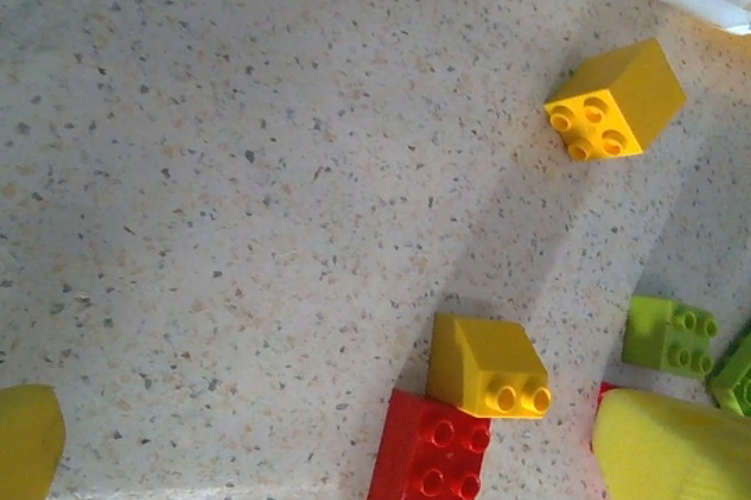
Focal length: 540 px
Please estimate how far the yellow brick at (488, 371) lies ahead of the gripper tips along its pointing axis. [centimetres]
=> about 7.2cm
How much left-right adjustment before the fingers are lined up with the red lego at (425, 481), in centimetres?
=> right: 3.3cm
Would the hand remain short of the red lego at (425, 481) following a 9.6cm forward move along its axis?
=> no
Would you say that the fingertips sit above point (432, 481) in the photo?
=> yes
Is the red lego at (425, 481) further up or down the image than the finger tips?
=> down
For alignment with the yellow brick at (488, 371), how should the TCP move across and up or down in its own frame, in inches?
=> right: 2.1in, down: 2.2in
